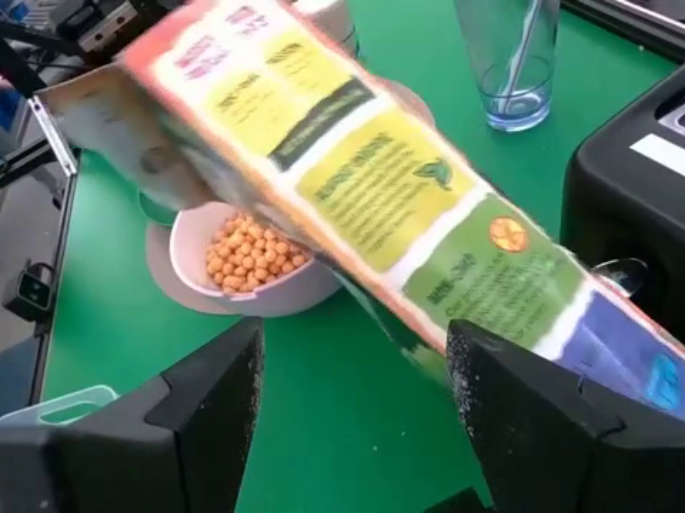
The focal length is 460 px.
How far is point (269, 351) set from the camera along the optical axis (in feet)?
1.360

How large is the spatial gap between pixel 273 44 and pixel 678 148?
0.178m

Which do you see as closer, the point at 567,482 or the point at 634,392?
the point at 567,482

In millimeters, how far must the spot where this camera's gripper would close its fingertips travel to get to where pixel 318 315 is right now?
312

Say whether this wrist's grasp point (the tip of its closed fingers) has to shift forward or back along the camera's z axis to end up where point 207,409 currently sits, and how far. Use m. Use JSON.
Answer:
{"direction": "back", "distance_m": 0.043}

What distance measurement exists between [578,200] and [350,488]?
23.7cm

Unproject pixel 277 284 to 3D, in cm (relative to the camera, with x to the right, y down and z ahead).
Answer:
(-4.7, 2.0, 33.4)

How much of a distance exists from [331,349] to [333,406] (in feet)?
0.162

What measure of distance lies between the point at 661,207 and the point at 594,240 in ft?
0.143

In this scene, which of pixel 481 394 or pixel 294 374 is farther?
pixel 294 374

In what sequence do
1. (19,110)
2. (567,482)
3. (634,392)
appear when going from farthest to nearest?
(19,110), (634,392), (567,482)

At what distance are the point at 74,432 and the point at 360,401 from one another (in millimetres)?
337

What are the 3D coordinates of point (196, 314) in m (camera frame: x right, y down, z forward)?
(-0.153, 0.060, 0.476)

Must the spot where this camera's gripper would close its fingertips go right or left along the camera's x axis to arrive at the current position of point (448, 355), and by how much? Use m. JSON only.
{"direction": "right", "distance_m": 0.020}

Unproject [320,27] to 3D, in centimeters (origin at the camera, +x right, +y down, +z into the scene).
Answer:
(-2.9, -29.5, 59.6)

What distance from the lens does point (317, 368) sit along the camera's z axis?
387 millimetres

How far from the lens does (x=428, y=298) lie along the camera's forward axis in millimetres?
142

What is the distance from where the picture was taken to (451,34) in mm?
614

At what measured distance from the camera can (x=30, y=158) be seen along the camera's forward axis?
87.5 centimetres

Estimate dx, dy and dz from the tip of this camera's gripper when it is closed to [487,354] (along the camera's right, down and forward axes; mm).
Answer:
(23, -1, -22)

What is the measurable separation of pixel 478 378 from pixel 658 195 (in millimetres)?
156

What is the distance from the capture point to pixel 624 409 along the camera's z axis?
0.067 metres

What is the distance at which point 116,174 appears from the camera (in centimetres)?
72.7

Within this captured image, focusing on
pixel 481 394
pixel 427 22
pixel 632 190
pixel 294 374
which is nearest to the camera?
pixel 481 394

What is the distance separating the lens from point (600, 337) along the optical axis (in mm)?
141

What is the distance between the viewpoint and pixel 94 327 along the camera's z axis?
0.522 metres
